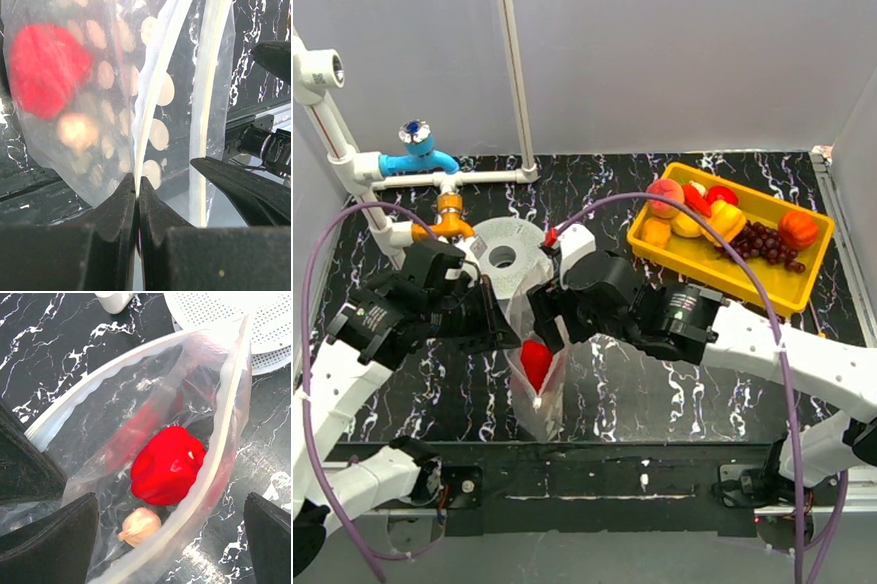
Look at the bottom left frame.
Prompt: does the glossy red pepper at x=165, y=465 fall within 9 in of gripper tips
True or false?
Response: true

